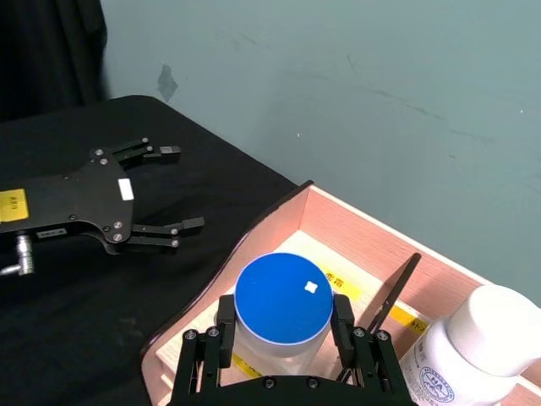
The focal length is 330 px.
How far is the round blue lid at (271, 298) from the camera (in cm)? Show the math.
Actual span ≈ 4.5 cm
Edge pixels: (234, 298), (331, 298)
Span in the image = 331 - 234 = 97 px
Depth = focal length · actual span / span in the image = 330 · 4.5 / 97 = 15.3 cm
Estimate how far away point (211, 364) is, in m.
0.122
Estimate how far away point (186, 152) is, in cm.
57.1
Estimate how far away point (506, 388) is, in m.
0.156
